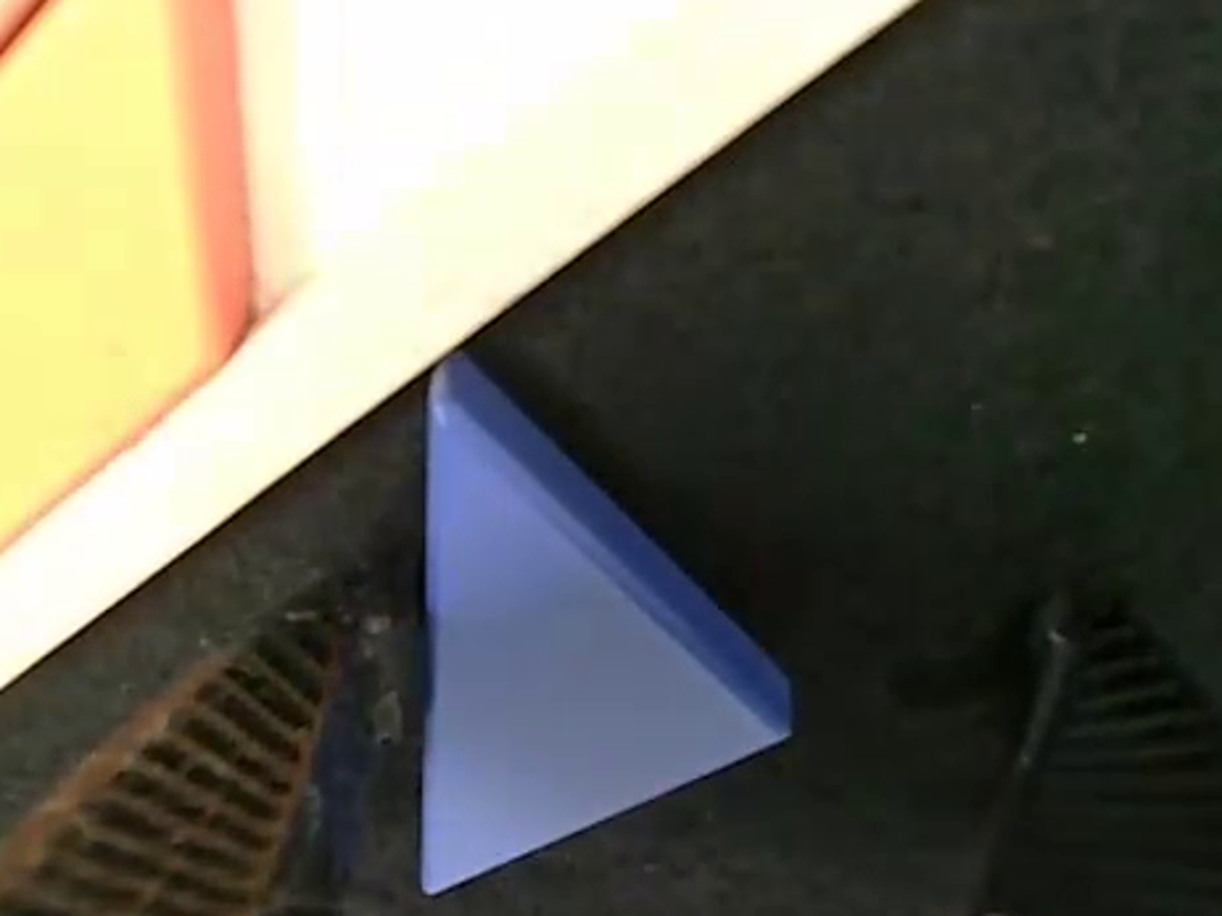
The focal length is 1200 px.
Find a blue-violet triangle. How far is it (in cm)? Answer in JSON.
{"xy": [547, 653], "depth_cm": 11.1}
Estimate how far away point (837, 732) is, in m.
0.12
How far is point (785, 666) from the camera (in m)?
0.11
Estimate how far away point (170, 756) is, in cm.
9.7
